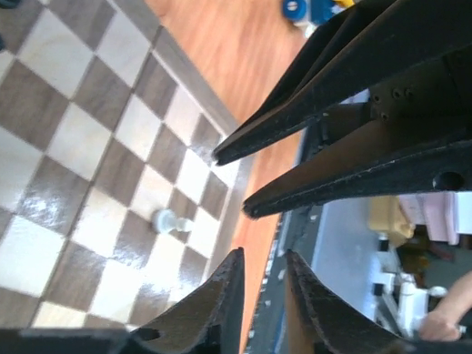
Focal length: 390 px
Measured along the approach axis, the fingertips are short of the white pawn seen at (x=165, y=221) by 7.6 cm.
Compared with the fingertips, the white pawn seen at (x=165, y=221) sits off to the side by 6.6 cm left.
